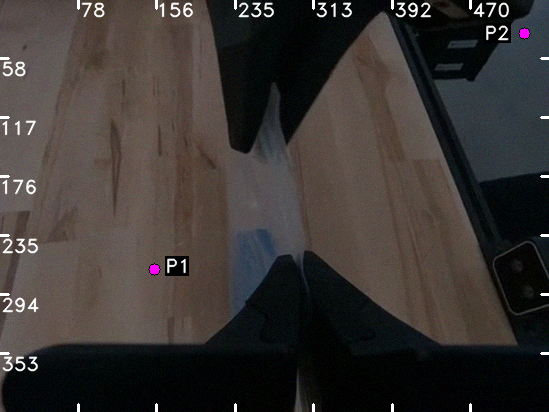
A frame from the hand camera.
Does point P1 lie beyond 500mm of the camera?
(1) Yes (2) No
2
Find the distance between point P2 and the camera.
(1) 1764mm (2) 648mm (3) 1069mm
1
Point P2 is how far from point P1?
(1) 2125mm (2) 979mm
1
